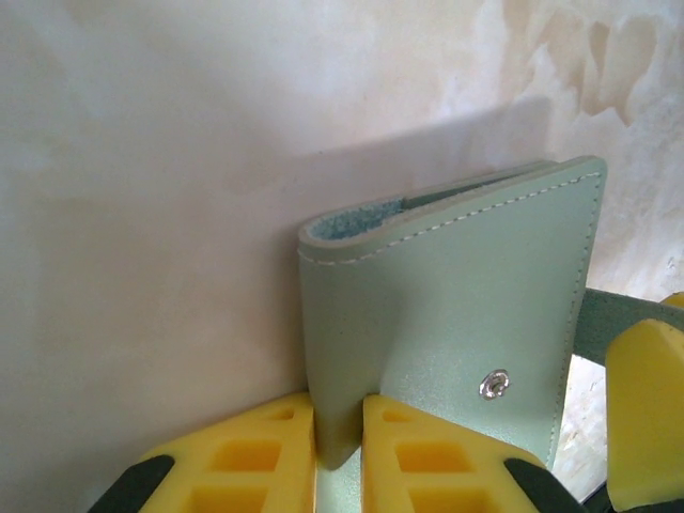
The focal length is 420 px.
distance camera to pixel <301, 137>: 7 centimeters
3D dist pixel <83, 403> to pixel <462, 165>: 8 centimeters
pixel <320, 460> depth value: 8 centimeters
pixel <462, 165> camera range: 9 centimeters
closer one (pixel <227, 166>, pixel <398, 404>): pixel <227, 166>
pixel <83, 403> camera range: 6 centimeters
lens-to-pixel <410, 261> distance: 7 centimeters
